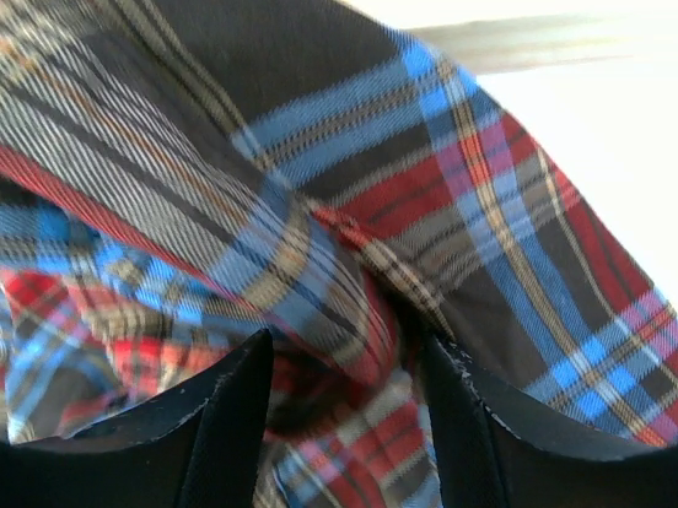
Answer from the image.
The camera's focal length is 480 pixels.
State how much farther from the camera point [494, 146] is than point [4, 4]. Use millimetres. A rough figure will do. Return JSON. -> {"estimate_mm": 54}
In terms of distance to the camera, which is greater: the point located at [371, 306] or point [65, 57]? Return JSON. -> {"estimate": "point located at [371, 306]"}
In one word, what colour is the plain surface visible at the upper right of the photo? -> White
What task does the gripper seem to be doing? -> Grasping or handling cloth
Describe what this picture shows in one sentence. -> Two black gripper fingers are at a bunched-up piece of plaid fabric in red, blue, black and tan, with a pale surface behind it.
